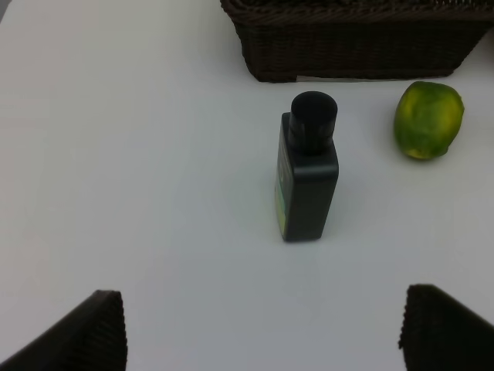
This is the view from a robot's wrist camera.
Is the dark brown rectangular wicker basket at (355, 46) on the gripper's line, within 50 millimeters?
Nope.
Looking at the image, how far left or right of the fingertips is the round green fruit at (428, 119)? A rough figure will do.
Right: 162 millimeters.
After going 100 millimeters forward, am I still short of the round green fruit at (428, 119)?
Yep.
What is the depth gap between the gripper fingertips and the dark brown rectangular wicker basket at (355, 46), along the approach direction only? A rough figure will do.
Approx. 400 millimeters.
